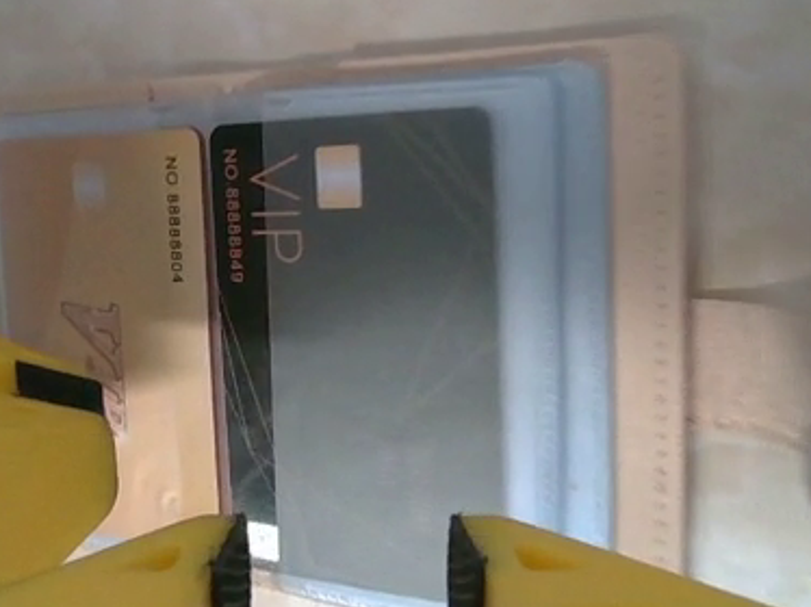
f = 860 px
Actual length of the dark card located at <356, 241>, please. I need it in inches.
about 3.4 in

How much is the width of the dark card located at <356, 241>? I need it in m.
about 0.053 m

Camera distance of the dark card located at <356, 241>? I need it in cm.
about 15.3 cm

